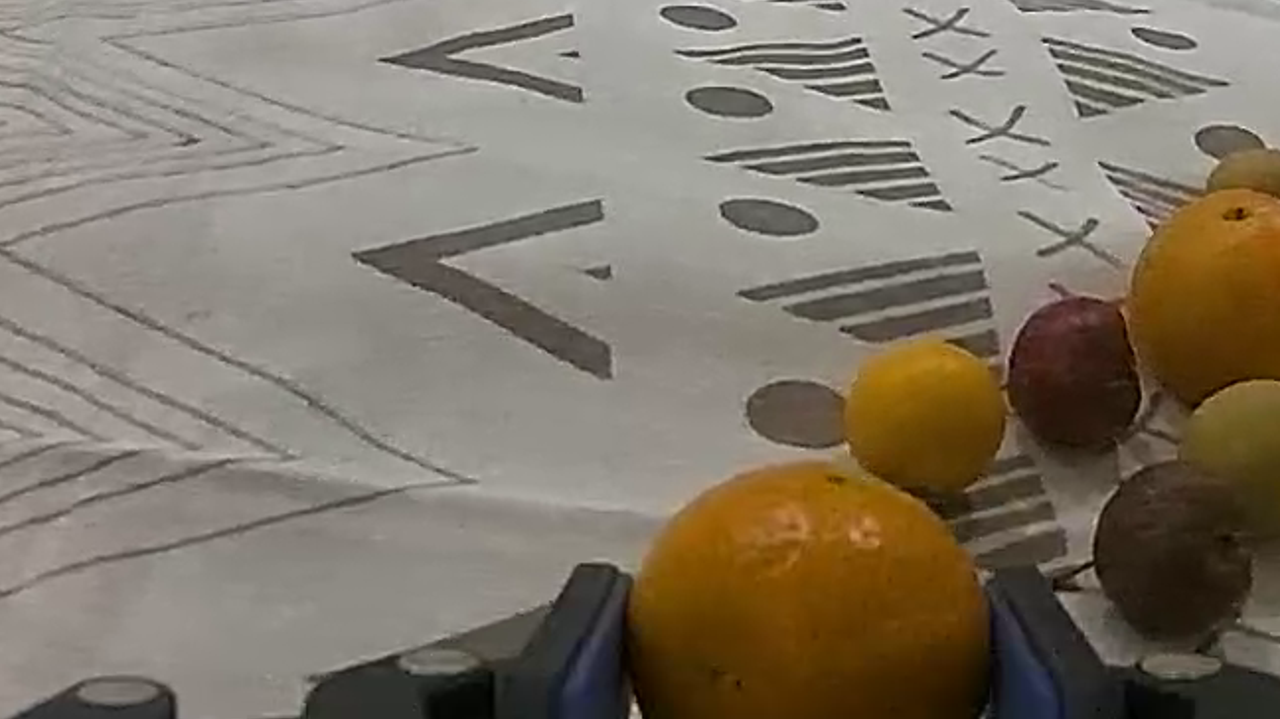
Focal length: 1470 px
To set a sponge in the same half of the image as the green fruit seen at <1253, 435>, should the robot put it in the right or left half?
Right.
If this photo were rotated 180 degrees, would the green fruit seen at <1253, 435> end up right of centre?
No.
